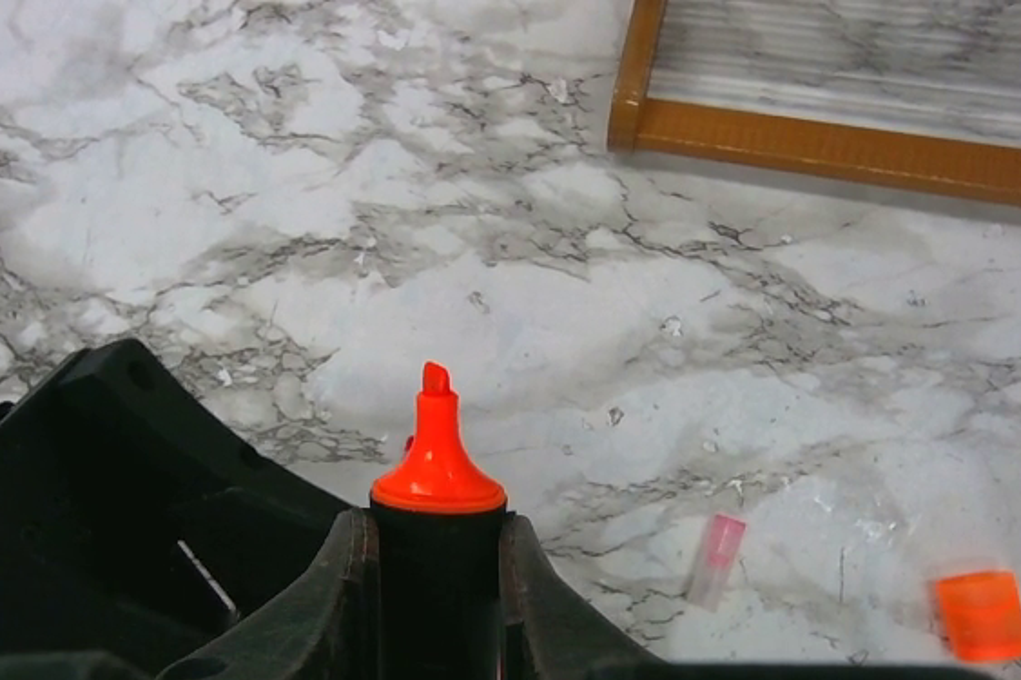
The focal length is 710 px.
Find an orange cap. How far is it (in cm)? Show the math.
Position in the image: (982, 608)
Endpoints: (973, 574), (993, 660)
Apparent span = √((993 − 973)² + (660 − 574)²) = 88 px
True span ≈ 3.2 cm
Distance = focal length × true span ÷ apparent span = 710 × 3.2 ÷ 88 = 25.8 cm
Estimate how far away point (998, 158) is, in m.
0.266
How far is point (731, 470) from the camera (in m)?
0.299
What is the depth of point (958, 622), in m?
0.271
